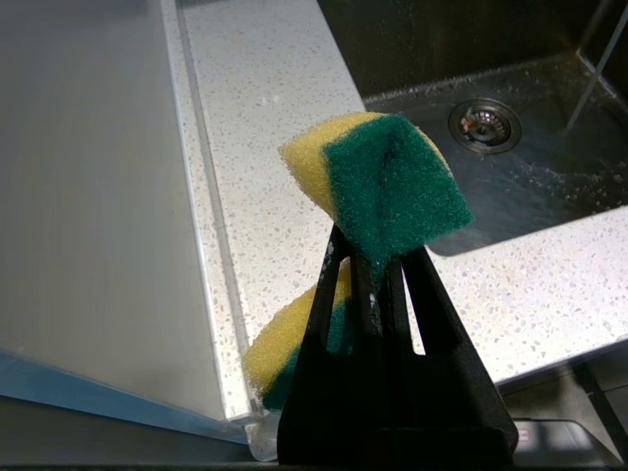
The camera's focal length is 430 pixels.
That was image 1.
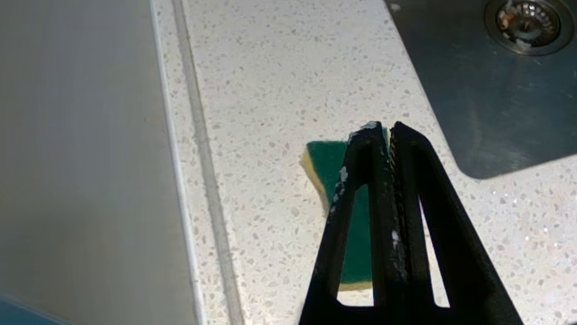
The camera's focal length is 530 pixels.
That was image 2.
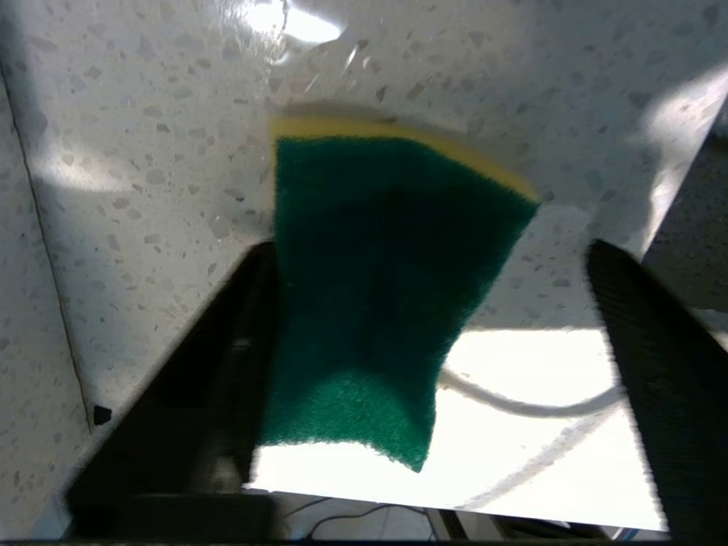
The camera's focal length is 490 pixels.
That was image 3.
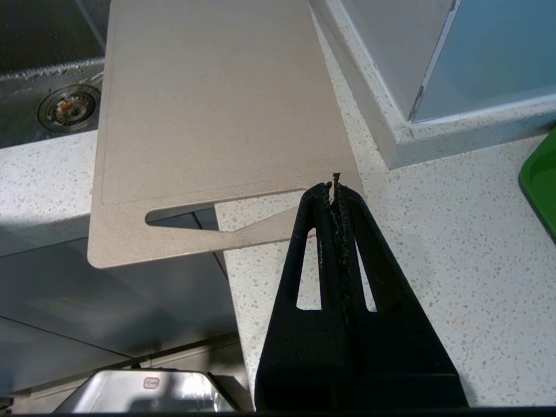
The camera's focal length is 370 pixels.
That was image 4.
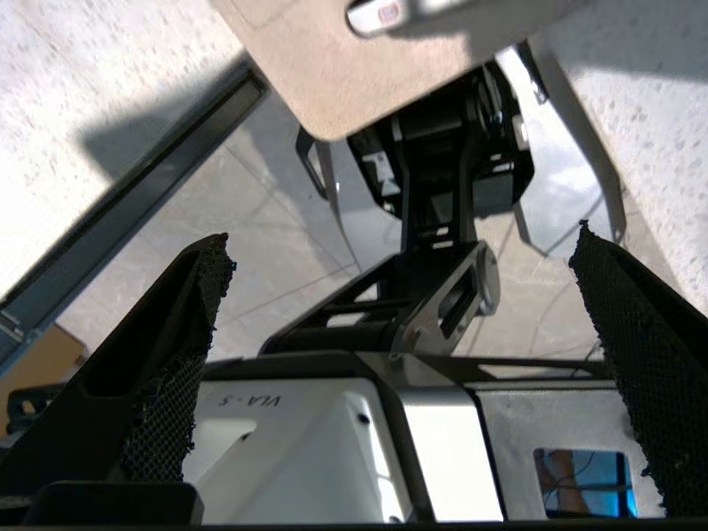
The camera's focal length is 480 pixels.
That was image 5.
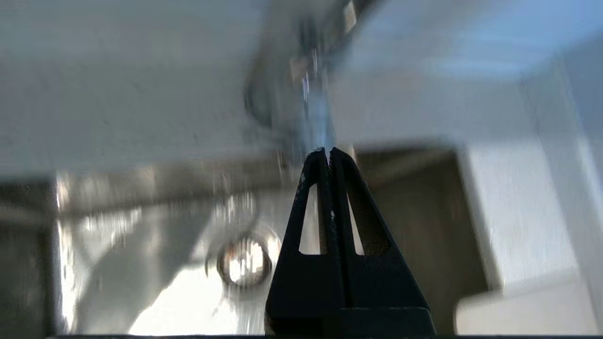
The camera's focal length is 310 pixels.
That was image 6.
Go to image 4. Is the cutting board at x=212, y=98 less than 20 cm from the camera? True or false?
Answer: False.
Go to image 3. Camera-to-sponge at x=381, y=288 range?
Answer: I'd estimate 11.2 cm.
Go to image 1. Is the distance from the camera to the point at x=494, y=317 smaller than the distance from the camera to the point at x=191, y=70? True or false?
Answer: True.
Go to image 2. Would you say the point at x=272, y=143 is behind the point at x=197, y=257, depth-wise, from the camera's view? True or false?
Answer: True.
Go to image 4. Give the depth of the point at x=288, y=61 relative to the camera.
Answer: Roughly 41.5 cm.
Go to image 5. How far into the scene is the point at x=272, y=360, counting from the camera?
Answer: It's about 45.3 cm away.
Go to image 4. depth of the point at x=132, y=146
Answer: About 38.0 cm from the camera.
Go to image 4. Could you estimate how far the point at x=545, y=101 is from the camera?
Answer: I'd estimate 33.6 cm.
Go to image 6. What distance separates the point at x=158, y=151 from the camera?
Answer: Depth: 24.0 cm.
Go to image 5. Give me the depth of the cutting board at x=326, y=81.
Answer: It's 22.1 cm away.
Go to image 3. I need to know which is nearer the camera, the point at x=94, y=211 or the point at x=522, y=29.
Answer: The point at x=522, y=29, it seems.
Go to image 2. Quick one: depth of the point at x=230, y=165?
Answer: I'd estimate 35.2 cm.
